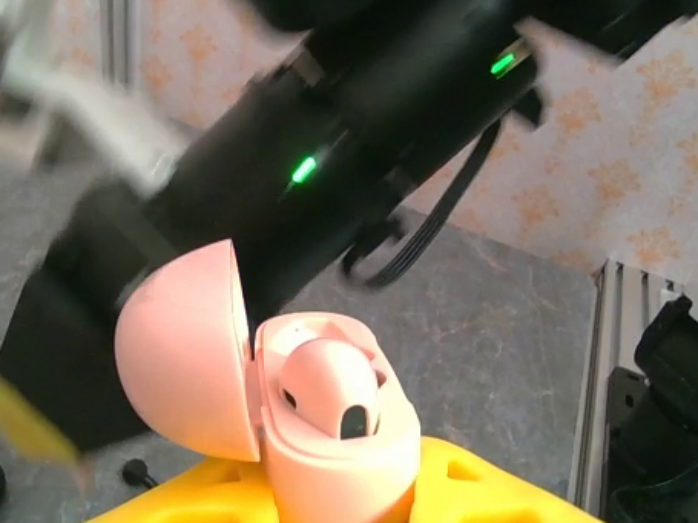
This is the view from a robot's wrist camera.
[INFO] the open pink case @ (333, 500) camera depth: 7 centimetres
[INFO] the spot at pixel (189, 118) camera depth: 88 centimetres
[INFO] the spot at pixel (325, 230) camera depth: 17 centimetres
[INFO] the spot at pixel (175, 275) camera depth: 8 centimetres
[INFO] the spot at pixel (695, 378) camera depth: 40 centimetres
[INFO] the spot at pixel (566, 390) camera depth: 53 centimetres
